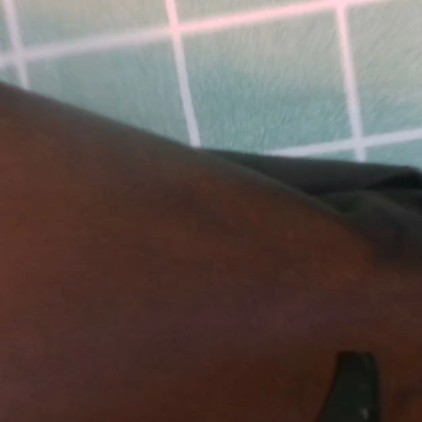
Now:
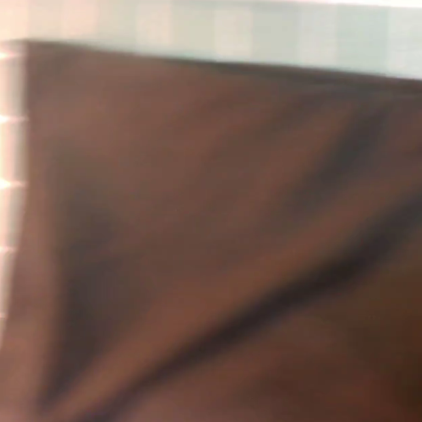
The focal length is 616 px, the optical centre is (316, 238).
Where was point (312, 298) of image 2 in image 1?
out of view
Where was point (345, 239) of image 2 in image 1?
out of view
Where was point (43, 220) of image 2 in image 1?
out of view
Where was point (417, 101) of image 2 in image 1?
out of view
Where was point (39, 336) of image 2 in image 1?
out of view
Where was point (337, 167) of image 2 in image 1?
out of view
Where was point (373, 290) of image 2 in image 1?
out of view
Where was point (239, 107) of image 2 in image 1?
out of view
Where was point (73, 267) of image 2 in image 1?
out of view
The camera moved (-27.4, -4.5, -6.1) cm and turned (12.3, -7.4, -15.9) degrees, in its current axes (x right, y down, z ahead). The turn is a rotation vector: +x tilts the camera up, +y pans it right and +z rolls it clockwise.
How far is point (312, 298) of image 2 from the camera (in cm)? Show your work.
Match in image 1: out of view, so can't triangulate
Estimated depth ~ 31.0 cm
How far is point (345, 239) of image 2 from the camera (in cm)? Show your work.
Match in image 1: out of view, so can't triangulate
Estimated depth ~ 30.8 cm
